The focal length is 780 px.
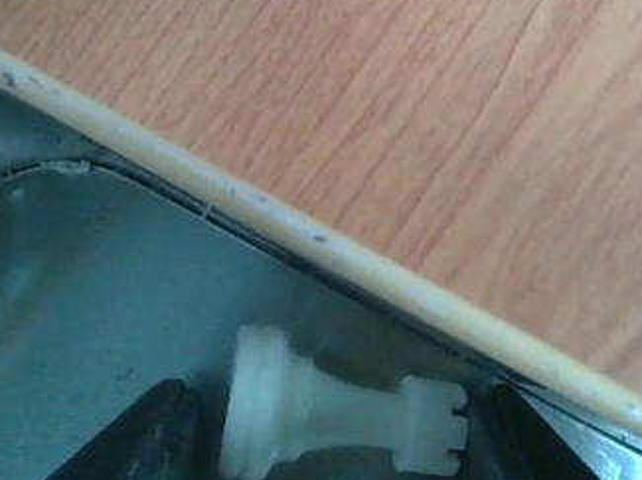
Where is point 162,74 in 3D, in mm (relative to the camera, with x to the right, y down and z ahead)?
(-23, -24, 112)

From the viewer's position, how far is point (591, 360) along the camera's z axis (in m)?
0.11

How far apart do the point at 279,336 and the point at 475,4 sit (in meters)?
0.06

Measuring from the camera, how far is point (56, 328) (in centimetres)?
10.9

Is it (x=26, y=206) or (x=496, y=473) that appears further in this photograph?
(x=26, y=206)

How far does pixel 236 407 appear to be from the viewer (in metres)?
0.10

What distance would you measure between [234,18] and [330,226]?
3.4 centimetres

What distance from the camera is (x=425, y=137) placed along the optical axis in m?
0.11

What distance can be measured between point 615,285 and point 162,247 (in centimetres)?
6.3

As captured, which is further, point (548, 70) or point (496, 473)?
point (548, 70)

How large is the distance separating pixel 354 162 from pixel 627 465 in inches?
2.11

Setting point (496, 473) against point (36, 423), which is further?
point (36, 423)

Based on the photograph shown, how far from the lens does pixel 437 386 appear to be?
10.3cm

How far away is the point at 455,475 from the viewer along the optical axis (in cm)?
10.3

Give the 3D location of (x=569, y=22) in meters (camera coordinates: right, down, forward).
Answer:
(0.037, -0.032, 0.112)

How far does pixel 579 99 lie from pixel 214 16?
5.5 cm

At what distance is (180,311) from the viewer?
0.355 feet

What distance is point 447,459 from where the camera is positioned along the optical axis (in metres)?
0.10

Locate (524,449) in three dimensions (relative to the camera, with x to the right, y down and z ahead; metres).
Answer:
(0.020, 0.020, 0.078)

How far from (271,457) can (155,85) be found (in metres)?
0.05

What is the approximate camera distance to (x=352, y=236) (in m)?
0.11
